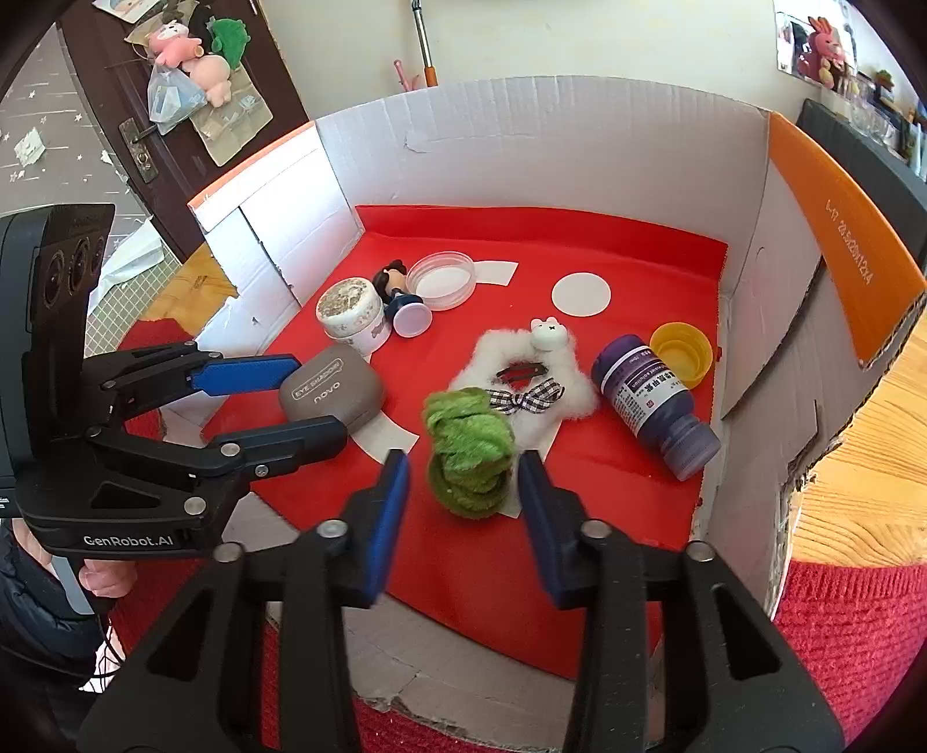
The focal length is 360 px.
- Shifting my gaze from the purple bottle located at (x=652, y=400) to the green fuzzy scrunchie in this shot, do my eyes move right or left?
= left
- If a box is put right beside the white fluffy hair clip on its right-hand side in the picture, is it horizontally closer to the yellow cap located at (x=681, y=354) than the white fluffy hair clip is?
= yes
